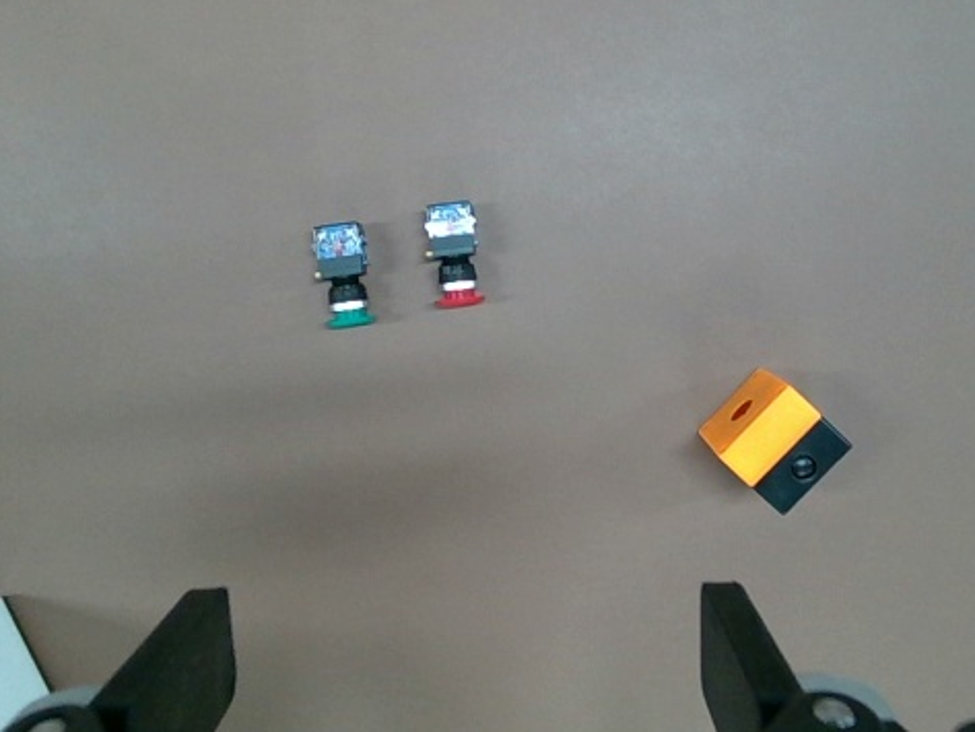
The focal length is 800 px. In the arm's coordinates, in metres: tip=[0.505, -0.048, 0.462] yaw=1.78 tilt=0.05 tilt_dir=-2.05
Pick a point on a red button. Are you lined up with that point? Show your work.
Red button: at (456, 252)
Spot straight below the gripper: (522, 332)
Error right in the image ≈ -0.048 m
Error up in the image ≈ 0.064 m
Image right, in the arm's axes = (cos(yaw), sin(yaw)) = (cos(1.78), sin(1.78)) = (-0.208, 0.978)
Image up, in the arm's axes = (-sin(yaw), cos(yaw)) = (-0.978, -0.208)
Move = error right × image right + error up × image up = -0.048 × (-0.208, 0.978) + 0.064 × (-0.978, -0.208) = (-0.053, -0.060) m
Target = tip + move = (0.505, -0.048) + (-0.053, -0.060) = (0.452, -0.108) m
Distance to move = √((-0.053)² + (-0.060)²) = 0.080 m
Lined up (within 0.02 m)? 0.080 ≥ 0.02, so no
